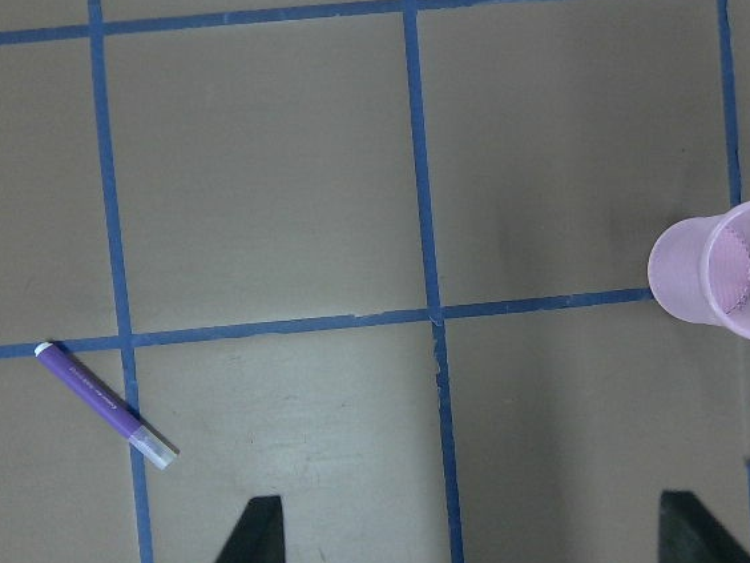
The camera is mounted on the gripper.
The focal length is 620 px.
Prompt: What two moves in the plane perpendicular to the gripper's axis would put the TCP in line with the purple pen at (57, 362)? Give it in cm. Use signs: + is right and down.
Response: -29.0, 3.6

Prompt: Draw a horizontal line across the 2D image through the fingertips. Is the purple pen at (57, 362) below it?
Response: no

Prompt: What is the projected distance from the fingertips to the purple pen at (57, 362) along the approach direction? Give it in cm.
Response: 30.4

